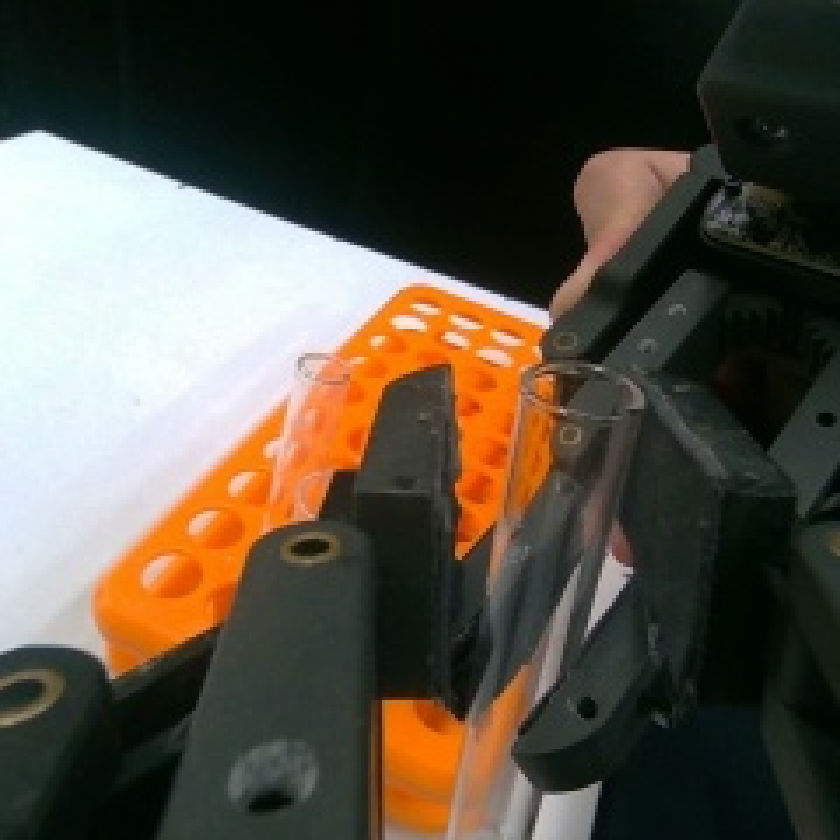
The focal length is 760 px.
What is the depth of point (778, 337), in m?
0.146
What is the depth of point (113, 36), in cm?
126.0
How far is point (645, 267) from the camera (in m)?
0.145
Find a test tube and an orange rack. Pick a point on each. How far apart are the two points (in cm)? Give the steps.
Test tube: at (537, 582), depth ≈ 9.9 cm
Orange rack: at (166, 589), depth ≈ 22.7 cm
Offset across the image ≈ 10.2 cm
Depth offset = 22.7 - 9.9 = 12.8 cm
Distance = sqrt(offset across the image^2 + depth offset^2) = sqrt(10.2^2 + 12.8^2) = 16.4 cm
